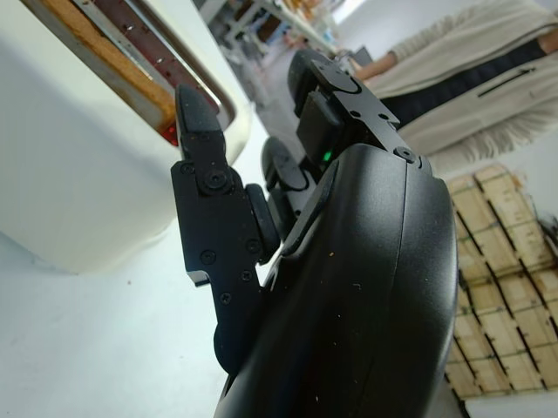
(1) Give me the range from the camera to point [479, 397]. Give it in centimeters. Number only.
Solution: 246.3
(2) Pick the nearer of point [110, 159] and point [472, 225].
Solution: point [110, 159]
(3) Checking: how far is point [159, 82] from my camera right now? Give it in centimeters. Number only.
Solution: 14.2
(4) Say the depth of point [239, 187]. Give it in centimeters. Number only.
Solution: 8.3
